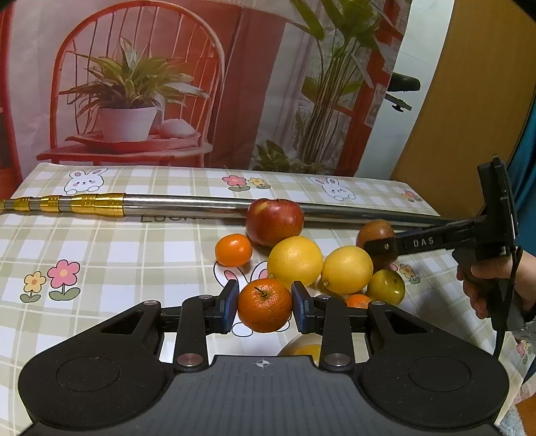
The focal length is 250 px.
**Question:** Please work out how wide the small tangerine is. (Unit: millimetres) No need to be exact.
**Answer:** about 40mm

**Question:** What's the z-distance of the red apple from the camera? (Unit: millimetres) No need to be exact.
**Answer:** about 274mm

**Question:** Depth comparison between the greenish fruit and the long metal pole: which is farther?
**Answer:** the long metal pole

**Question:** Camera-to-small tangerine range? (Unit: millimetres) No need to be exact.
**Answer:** about 256mm

